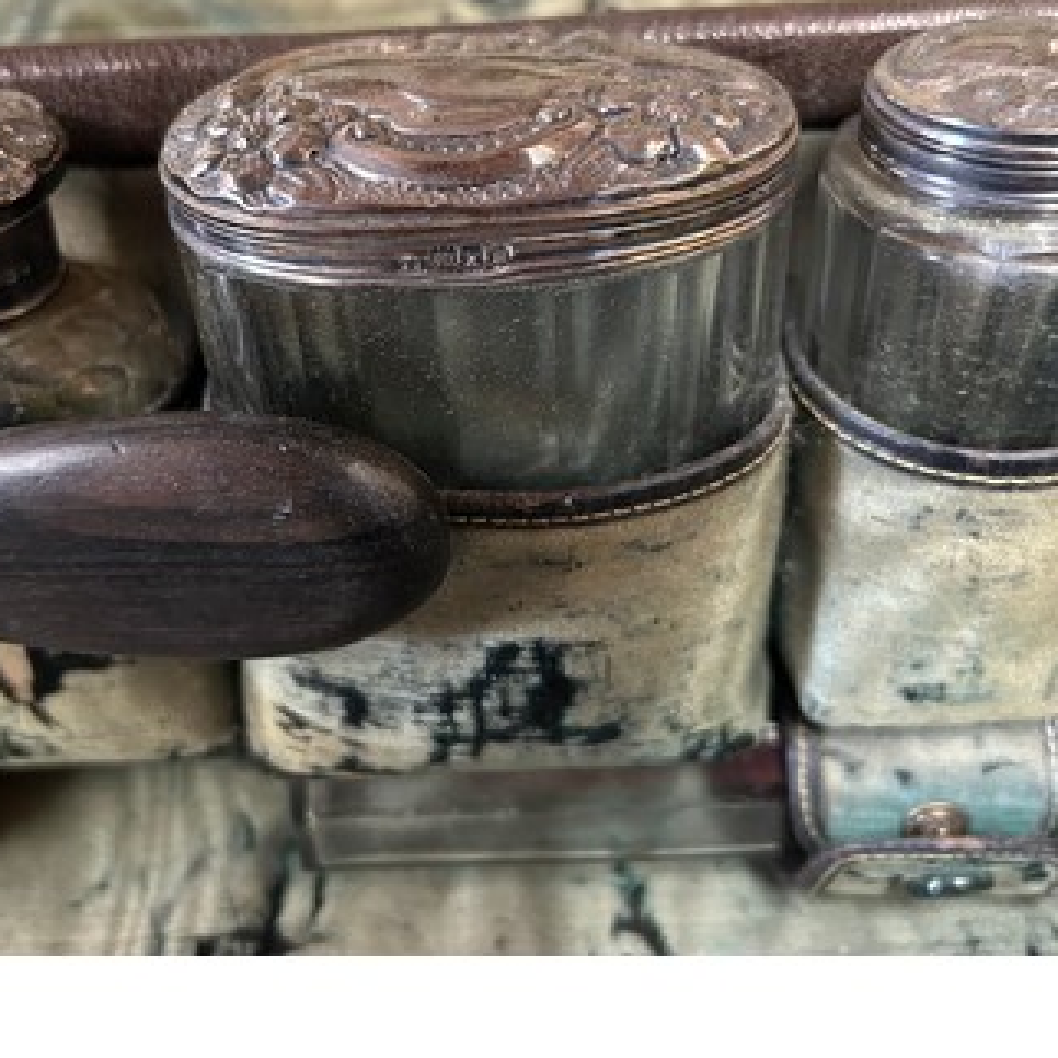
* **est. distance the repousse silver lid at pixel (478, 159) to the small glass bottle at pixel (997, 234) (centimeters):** 7
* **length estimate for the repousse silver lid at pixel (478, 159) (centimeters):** 8
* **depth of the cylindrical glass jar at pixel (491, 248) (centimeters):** 28
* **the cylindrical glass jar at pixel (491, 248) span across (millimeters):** 80
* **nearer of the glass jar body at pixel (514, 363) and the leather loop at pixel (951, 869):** glass jar body
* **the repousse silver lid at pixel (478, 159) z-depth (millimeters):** 285
